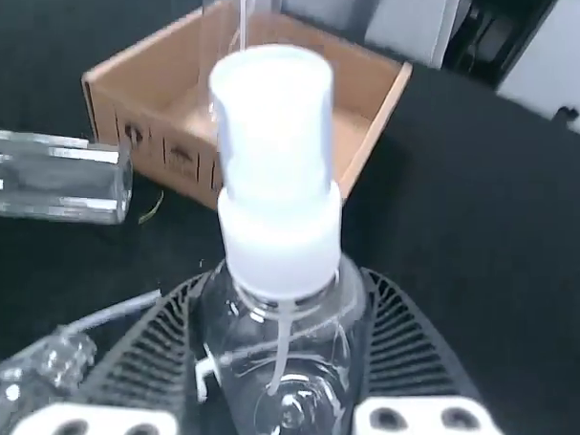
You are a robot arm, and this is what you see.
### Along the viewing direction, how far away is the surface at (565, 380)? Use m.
approximately 0.232 m

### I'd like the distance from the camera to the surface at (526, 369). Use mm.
approximately 231 mm

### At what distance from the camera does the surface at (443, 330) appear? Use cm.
approximately 23.4 cm

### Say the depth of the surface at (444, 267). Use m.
approximately 0.261 m

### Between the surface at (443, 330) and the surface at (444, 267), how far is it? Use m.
approximately 0.042 m

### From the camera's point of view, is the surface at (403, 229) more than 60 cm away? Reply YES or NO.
NO

